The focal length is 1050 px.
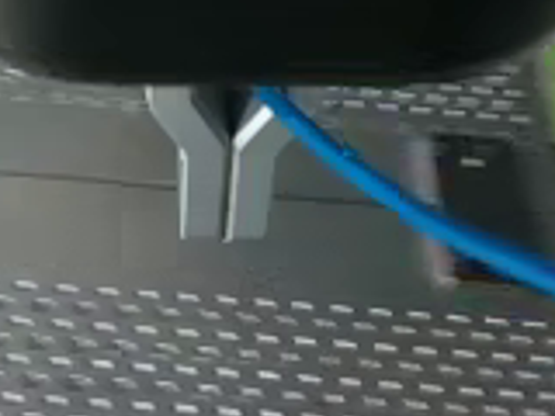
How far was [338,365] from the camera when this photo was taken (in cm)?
52.0

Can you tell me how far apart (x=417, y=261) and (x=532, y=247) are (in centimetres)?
6.6

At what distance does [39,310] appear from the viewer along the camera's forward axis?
50.3cm

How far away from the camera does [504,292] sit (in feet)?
1.865

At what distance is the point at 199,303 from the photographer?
523 millimetres

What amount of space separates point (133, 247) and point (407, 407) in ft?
0.504

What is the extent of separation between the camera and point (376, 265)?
0.560 meters

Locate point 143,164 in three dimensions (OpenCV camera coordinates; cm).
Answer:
(-7.2, -2.3, 56.4)

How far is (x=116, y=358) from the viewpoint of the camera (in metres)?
0.494

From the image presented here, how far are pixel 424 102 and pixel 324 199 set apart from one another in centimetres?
10.3

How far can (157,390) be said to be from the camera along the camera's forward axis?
494mm

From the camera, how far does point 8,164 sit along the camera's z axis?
0.544 meters

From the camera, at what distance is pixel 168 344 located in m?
0.506

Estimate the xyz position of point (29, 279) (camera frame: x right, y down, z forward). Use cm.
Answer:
(-12.1, 3.5, 50.8)

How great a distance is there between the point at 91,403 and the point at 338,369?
120 mm

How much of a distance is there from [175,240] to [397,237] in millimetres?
120

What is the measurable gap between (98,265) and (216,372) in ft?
0.261

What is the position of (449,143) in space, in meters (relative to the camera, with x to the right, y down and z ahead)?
(0.097, -0.037, 0.614)
